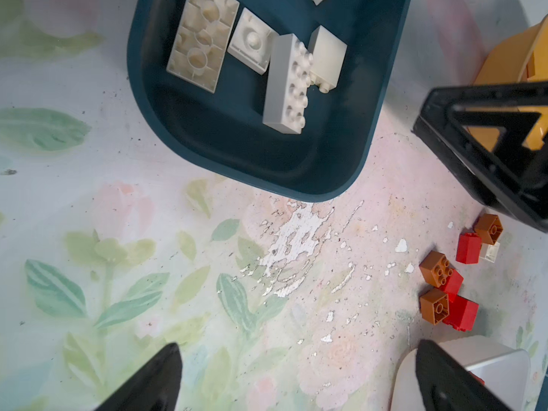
Suppose two copies of the red lego seen at (x=463, y=308) slid sideways at the same speed in opposite directions. Which way, left or right, is the one that exits the photo last going?
A) left
B) right
A
Which side of the red lego seen at (x=463, y=308) do I nudge, right or left, so it ends up closer to the middle of the image?
A) left
B) right
B
